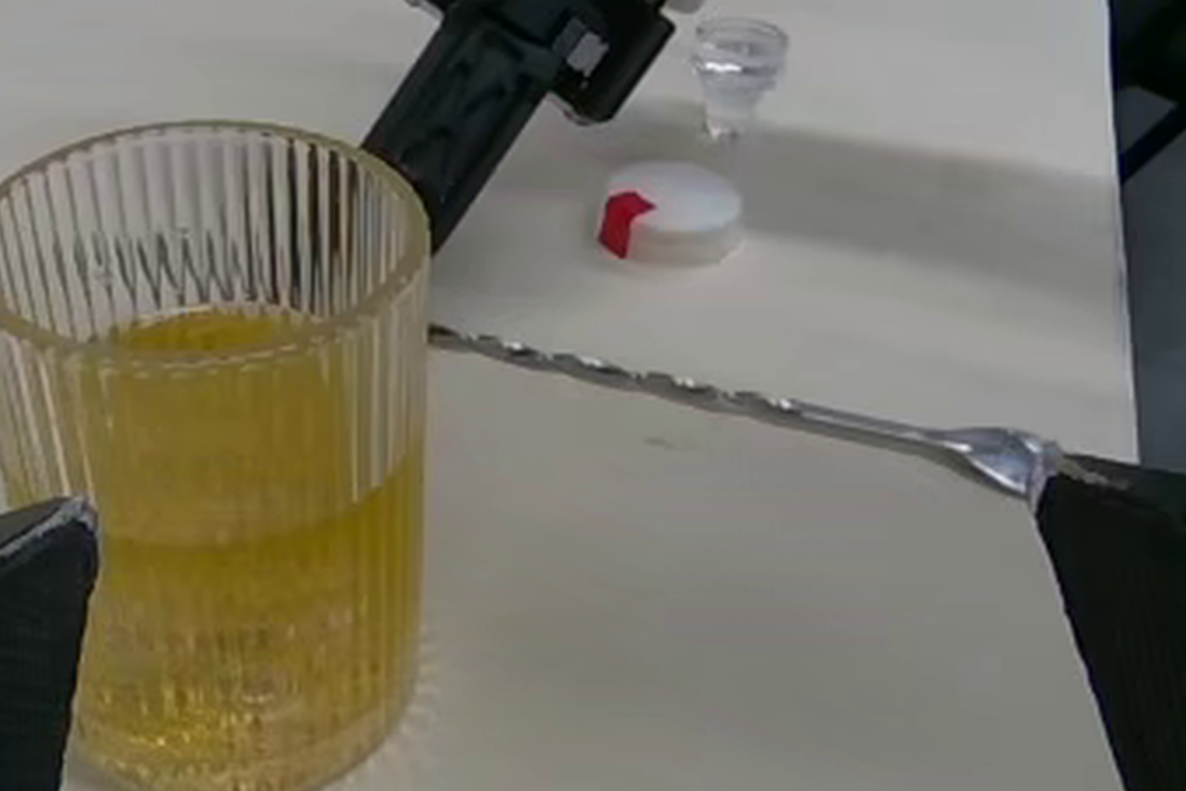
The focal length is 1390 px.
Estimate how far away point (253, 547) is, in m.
0.200
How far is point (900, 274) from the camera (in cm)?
36.4
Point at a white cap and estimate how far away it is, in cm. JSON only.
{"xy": [669, 215], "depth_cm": 36.5}
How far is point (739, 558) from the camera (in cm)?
28.1
